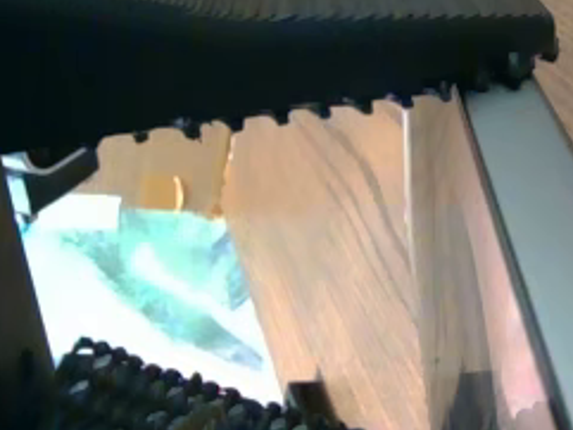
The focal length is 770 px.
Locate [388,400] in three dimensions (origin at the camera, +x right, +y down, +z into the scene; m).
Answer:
(0.055, 0.097, 0.405)

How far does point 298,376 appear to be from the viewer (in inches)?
21.35

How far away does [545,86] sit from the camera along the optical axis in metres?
0.290

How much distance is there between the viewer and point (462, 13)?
0.069 m

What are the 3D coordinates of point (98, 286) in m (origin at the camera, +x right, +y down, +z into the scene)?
(-0.206, 0.078, 0.908)

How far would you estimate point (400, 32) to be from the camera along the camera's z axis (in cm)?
6.7

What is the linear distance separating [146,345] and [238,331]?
10.9 centimetres

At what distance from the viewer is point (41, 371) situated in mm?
139

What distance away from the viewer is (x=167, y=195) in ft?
2.804

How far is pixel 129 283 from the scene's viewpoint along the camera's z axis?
0.910 metres

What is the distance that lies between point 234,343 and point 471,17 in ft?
3.007

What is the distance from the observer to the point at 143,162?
2.735ft

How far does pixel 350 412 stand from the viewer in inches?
17.71

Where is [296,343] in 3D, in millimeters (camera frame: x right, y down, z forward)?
(9, 90, 554)
